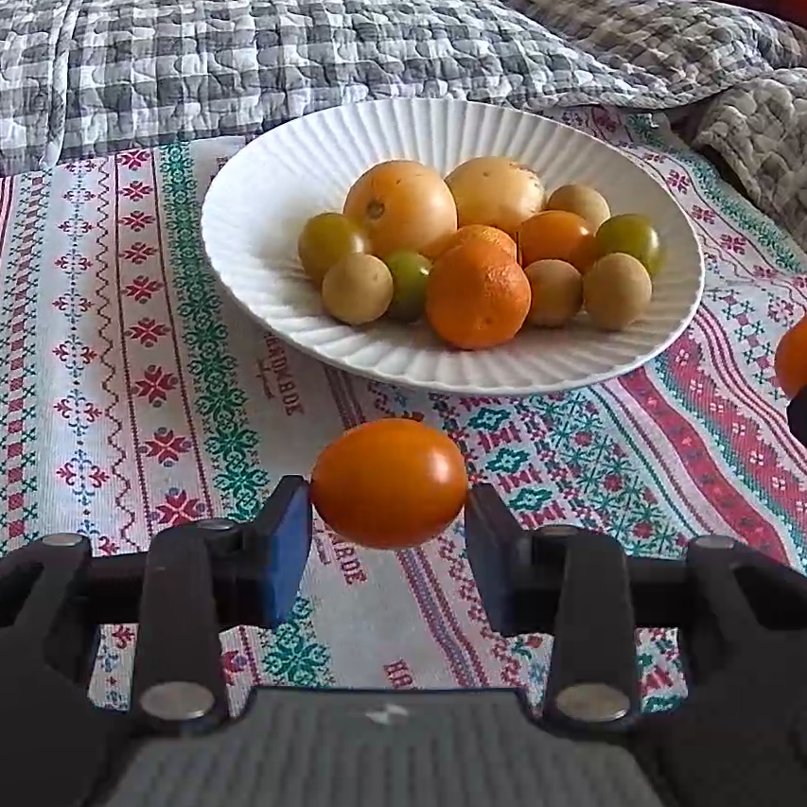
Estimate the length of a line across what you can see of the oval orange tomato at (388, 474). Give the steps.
True size ~ 2.9 cm
Edge pixels: (388, 417), (388, 549)
Size in the image = 549 - 417 = 132 px
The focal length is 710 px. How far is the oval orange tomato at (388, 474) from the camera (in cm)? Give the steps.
Distance from the camera = focal length * true size / size in the image = 710 * 2.9 / 132 = 15.6 cm
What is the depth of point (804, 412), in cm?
16.6
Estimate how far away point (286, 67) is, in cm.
39.4
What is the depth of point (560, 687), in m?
0.064
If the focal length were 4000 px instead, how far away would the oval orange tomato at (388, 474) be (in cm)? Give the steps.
Distance from the camera = focal length * true size / size in the image = 4000 * 2.9 / 132 = 87.9 cm
